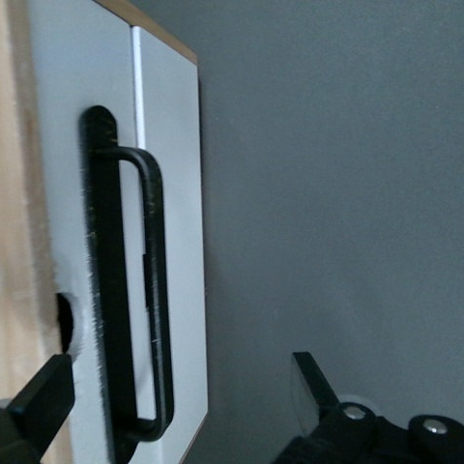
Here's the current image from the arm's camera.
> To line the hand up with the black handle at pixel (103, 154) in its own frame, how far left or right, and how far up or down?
4.2 centimeters to the left, 10.1 centimeters up
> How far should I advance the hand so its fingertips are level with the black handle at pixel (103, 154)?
Around 3.3 centimeters
